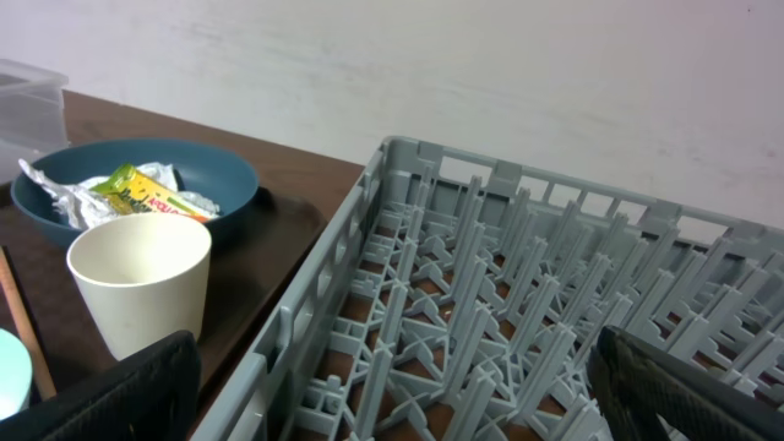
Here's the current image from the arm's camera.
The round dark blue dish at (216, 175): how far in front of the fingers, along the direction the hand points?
Close to 37cm.

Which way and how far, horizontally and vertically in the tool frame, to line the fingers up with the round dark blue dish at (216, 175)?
It's 20cm left and 7cm down in the gripper's frame.

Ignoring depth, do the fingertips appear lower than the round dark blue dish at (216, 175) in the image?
Yes.

